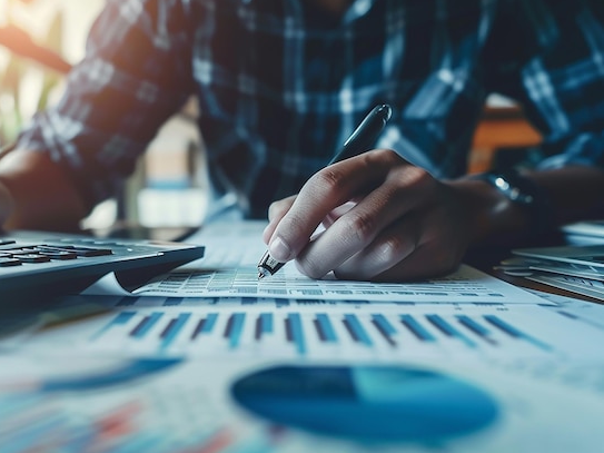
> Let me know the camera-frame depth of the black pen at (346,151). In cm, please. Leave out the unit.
30.6
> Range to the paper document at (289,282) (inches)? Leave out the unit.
10.9
